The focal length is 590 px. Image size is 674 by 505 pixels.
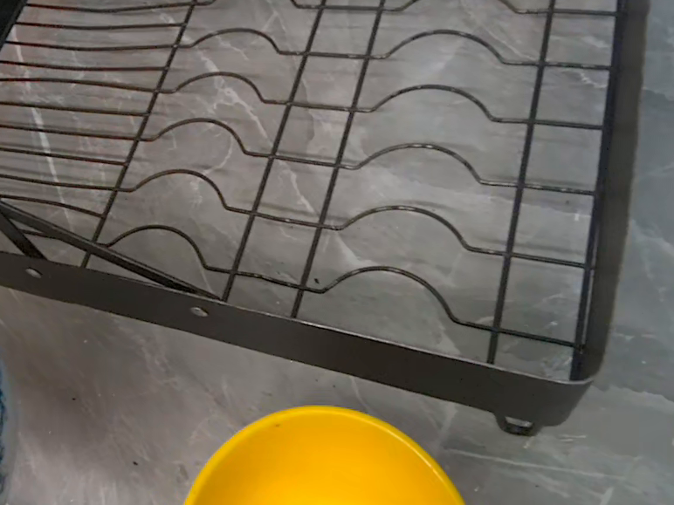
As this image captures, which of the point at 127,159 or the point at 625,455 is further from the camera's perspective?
the point at 127,159

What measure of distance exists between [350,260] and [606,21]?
18.7cm

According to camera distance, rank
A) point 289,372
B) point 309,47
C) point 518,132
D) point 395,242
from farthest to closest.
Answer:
point 309,47 > point 518,132 > point 395,242 > point 289,372

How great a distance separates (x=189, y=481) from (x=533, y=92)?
26.2cm

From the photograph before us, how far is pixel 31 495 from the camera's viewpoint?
0.920 ft

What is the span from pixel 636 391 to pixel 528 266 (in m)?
0.07

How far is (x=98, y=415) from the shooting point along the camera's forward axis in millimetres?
298

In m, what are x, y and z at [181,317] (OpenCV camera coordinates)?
(-0.076, 0.029, 0.270)

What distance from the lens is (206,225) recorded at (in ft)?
1.12

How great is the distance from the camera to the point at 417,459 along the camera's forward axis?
22.0 centimetres

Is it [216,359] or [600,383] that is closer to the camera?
[600,383]

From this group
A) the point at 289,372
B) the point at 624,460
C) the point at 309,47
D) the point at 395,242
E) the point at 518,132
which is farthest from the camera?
the point at 309,47

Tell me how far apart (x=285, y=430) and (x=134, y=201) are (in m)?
0.19

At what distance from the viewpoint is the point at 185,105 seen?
38.6 cm

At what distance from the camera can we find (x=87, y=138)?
1.270 feet

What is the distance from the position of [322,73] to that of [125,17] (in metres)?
0.17

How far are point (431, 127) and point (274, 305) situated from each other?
5.12 inches

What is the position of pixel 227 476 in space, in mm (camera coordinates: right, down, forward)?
(-45, 85, 228)

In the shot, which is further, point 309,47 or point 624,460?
point 309,47

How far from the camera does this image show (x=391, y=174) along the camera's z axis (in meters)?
0.34

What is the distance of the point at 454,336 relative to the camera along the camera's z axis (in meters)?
0.30

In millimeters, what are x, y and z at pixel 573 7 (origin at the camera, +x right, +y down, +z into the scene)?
(124, -125, 368)

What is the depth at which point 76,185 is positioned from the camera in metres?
0.36
